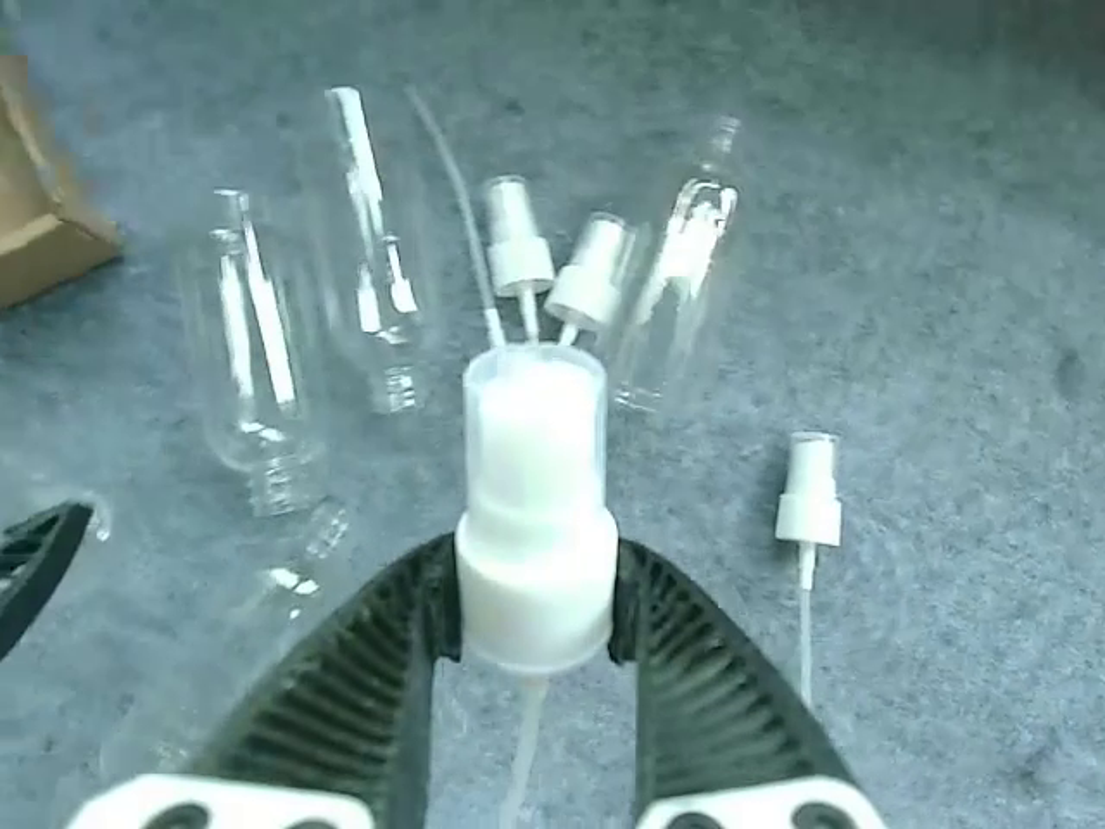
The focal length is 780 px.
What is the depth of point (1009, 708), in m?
0.30
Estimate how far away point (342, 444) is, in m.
0.29
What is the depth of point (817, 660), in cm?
29.7
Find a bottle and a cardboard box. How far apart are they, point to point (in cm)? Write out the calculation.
Bottle: at (247, 306), depth ≈ 29.1 cm
Cardboard box: at (56, 237), depth ≈ 25.2 cm
Offset across the image ≈ 4.9 cm
Depth offset = 29.1 − 25.2 = 3.9 cm
Distance = √(offset across the image² + depth offset²) = √(4.9² + 3.9²) = 6.3 cm
